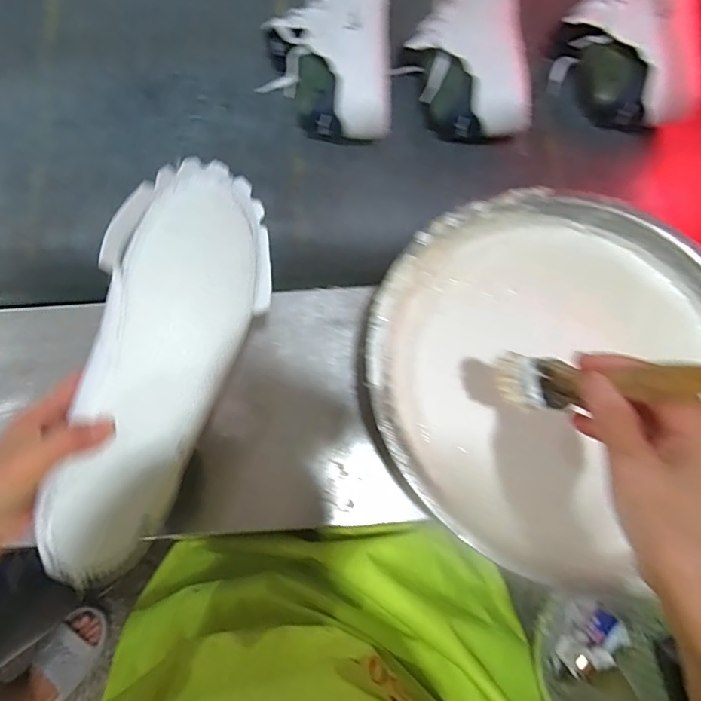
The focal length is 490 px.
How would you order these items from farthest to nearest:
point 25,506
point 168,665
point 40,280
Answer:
1. point 40,280
2. point 168,665
3. point 25,506

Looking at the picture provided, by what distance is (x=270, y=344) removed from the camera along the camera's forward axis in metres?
0.504

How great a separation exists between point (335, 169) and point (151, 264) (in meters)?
0.340

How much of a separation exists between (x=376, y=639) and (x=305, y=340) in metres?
0.282

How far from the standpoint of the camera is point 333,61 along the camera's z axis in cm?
54.7

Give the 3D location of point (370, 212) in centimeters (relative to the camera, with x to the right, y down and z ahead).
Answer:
(2.3, -16.8, 59.3)

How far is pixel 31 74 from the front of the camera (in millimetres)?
597

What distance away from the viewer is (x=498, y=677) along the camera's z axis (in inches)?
17.07

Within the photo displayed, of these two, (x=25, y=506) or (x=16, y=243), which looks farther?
(x=16, y=243)

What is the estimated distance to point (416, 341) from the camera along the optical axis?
0.451 meters

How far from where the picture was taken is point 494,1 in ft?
1.831

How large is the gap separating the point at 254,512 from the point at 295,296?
0.227 metres

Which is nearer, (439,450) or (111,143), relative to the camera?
(439,450)

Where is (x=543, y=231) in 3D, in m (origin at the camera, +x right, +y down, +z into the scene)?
(0.181, -0.114, 0.477)

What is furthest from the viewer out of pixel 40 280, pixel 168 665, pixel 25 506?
pixel 40 280

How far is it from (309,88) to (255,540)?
50.5cm

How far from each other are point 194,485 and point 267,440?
8.7cm

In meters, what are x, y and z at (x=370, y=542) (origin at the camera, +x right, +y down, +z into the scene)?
(0.017, 0.177, 0.457)

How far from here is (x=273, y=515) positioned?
0.495 metres

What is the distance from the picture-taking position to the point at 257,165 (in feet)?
1.915

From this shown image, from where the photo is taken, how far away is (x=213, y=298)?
0.345 metres

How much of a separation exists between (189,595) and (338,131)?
0.530 m

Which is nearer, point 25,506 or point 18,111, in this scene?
point 25,506
